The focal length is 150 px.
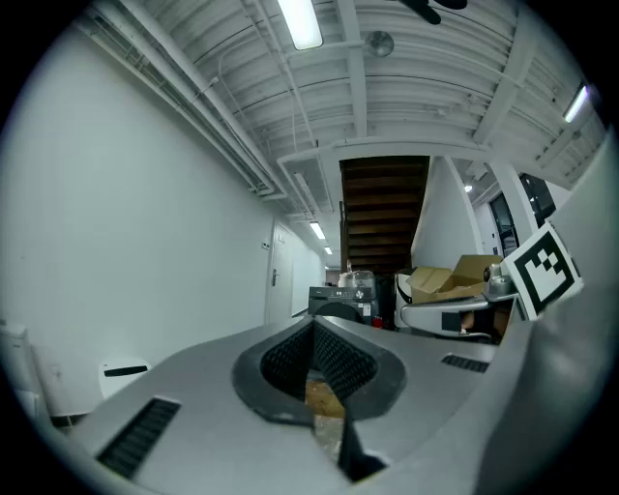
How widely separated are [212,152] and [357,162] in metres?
1.816

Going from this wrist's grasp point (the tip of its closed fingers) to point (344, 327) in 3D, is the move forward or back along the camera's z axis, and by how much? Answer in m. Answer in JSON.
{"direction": "back", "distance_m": 0.023}

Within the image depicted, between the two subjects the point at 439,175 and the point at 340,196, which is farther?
the point at 340,196

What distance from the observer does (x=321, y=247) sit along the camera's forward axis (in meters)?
4.751

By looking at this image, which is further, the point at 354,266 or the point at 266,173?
the point at 354,266

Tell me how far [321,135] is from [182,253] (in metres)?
1.951

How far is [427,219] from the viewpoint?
189.0 cm

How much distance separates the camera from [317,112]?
4.116 ft

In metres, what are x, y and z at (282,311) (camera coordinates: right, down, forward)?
(-0.559, 1.334, 2.791)

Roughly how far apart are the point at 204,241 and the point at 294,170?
161.0 centimetres

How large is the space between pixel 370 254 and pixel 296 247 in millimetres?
1804

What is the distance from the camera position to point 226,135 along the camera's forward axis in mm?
1149

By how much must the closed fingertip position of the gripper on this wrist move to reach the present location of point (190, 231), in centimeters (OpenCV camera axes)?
(-112.7, -19.0, 102.2)

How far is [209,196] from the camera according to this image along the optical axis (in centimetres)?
133.8

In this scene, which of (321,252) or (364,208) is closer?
(364,208)

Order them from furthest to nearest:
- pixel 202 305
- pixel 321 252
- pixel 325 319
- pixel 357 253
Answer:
pixel 321 252
pixel 357 253
pixel 202 305
pixel 325 319

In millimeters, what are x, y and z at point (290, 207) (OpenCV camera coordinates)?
(-419, -823, 3014)

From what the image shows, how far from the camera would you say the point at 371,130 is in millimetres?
1401

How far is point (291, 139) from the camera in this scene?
1.575m

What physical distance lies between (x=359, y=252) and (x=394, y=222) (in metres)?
0.870

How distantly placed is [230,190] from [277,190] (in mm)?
781

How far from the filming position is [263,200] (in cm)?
229.2

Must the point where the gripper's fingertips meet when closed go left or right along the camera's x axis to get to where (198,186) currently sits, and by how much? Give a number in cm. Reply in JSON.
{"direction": "left", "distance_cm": 113.2}

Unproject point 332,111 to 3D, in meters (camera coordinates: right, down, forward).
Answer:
(0.234, -1.452, 1.236)

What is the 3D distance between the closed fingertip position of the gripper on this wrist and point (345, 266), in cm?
287.9

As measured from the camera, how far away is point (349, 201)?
2.155 metres

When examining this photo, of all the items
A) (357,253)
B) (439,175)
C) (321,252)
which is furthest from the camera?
(321,252)
